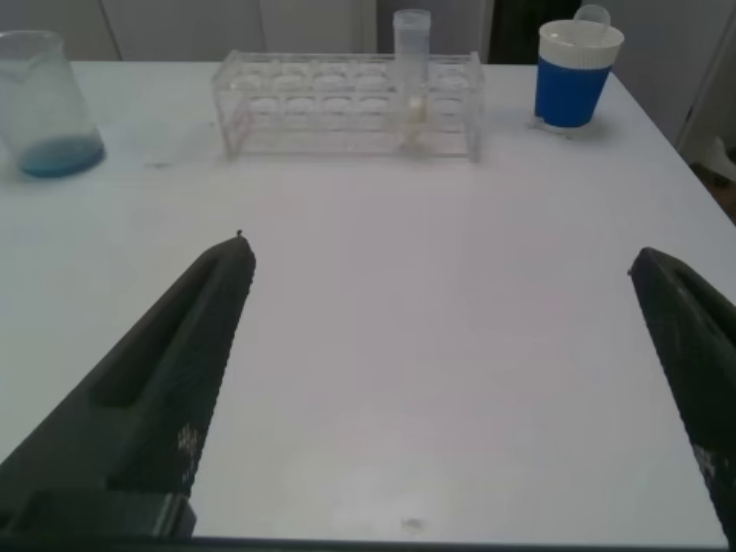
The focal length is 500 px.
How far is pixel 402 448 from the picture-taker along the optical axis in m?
0.26

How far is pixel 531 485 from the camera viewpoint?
0.790 feet

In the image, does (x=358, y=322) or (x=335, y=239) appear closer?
(x=358, y=322)

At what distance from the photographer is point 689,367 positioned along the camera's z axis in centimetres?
9.0

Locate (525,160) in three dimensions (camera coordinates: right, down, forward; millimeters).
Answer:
(149, -110, 463)

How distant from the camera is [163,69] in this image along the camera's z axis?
0.64 metres

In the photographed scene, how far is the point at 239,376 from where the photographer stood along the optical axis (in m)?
0.30

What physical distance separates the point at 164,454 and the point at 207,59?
1481mm

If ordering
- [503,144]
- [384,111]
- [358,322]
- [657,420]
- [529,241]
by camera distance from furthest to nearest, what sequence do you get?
[503,144] > [384,111] > [529,241] > [358,322] > [657,420]

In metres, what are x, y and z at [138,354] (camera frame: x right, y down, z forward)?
(-0.041, 0.014, 0.092)

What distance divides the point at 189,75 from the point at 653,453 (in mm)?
629

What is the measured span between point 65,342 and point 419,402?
0.740 ft

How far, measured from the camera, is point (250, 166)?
1.541ft

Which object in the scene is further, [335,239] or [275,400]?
[335,239]

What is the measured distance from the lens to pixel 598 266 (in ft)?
1.16

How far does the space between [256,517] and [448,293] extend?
0.592ft

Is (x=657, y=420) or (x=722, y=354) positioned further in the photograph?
(x=657, y=420)

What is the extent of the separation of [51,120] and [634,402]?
1.612ft

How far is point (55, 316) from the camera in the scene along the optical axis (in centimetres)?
34.0

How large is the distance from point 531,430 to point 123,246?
320 millimetres

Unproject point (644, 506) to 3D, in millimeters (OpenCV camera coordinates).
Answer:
(134, 112, 230)

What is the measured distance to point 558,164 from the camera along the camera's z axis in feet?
1.49

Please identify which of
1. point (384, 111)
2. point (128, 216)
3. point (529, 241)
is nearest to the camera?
point (529, 241)
